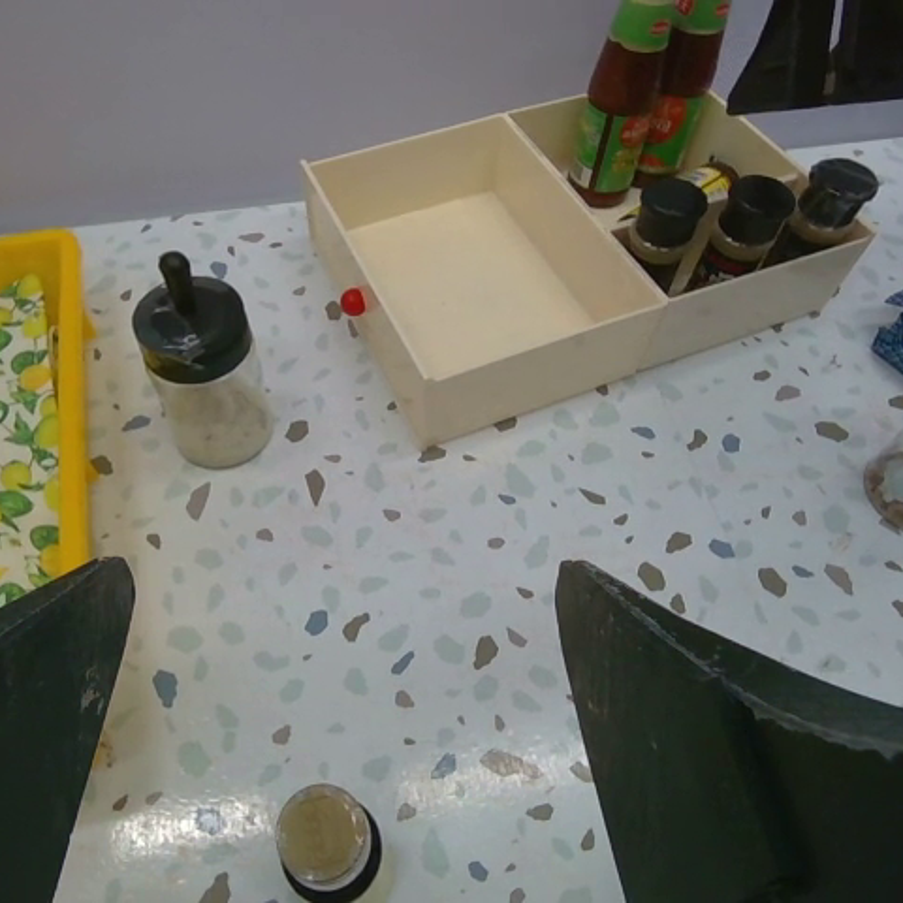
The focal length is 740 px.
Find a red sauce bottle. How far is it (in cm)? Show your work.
Pixel: (623, 89)
Edges: (589, 92), (651, 108)
Size in pixels = √((651 - 589)² + (108 - 92)²) = 64 px
Physical size ≈ 4.7 cm
Distance = focal length × physical size / size in pixels = 740 × 4.7 / 64 = 54.3 cm
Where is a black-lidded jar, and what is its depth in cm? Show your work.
Pixel: (760, 202)
Edges: (716, 227), (769, 251)
Size in pixels = √((769 - 716)² + (251 - 227)²) = 58 px
Physical size ≈ 3.9 cm
Distance = focal length × physical size / size in pixels = 740 × 3.9 / 58 = 49.8 cm
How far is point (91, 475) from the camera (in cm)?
47.6
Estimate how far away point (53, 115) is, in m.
0.569
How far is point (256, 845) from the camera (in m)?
0.356
